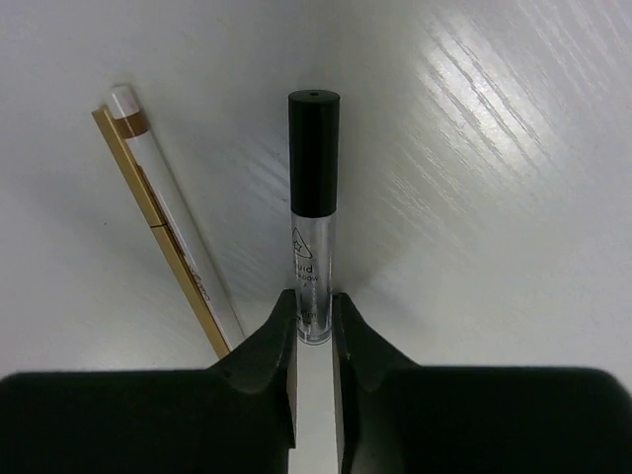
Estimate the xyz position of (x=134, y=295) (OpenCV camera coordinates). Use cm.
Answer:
(-7.8, 2.2, 15.9)

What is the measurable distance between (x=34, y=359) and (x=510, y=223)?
8.83 inches

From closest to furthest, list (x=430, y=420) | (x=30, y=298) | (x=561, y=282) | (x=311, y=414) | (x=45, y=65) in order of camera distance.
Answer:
(x=430, y=420), (x=45, y=65), (x=561, y=282), (x=30, y=298), (x=311, y=414)

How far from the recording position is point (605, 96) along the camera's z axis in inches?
3.99

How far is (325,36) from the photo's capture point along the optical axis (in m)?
0.100

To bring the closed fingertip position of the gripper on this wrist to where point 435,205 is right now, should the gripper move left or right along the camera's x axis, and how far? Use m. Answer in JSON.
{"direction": "right", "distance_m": 0.039}

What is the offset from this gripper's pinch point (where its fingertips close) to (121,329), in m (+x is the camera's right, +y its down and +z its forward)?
(-0.087, 0.017, 0.023)

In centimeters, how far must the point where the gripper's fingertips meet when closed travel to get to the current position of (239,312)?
3.3

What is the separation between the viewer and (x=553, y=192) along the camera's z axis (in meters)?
0.117

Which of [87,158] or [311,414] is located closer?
[87,158]

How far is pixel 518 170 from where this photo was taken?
11.5 centimetres

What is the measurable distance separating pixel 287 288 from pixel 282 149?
0.055 m

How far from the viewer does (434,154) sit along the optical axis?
0.114 metres

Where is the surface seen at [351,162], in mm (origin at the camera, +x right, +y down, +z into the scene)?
(8, -24, 118)

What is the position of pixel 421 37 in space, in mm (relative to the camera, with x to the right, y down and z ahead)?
(25, -52, 98)

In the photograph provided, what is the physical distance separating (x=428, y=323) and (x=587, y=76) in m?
0.096

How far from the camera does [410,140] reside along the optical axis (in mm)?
113

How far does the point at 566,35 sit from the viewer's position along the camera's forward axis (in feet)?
0.311

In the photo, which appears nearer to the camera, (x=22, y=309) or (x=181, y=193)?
(x=181, y=193)

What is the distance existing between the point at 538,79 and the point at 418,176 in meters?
0.040

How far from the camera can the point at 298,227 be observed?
0.122m

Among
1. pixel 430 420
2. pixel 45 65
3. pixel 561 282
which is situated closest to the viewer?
pixel 430 420

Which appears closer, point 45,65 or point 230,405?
point 230,405

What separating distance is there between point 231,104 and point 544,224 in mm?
104

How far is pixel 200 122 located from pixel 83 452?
4.04 inches

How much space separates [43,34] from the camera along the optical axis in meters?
0.106

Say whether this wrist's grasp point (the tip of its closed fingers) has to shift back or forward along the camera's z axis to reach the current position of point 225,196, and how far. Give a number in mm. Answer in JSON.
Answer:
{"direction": "back", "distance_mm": 20}
